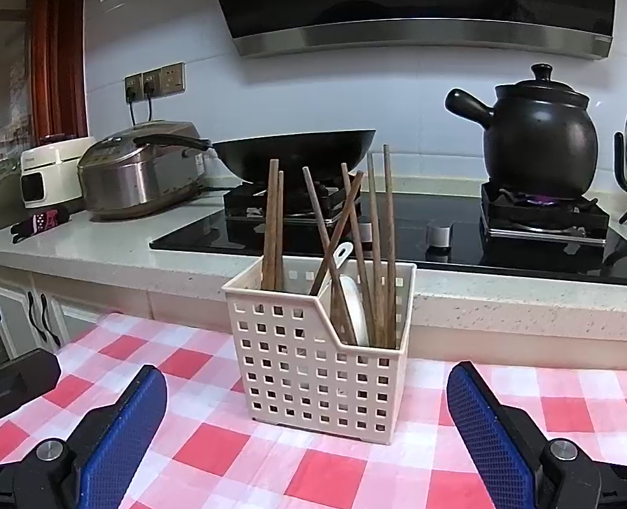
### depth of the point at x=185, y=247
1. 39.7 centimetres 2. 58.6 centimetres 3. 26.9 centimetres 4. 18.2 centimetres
2.

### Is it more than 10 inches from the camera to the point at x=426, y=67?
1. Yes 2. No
1.

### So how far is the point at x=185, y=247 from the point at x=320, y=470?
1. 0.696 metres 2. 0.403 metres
2.

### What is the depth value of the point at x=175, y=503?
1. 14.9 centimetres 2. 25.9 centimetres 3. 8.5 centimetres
2.

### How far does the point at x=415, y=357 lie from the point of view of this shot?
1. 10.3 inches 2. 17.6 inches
2.

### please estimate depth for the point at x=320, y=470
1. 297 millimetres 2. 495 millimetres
1.

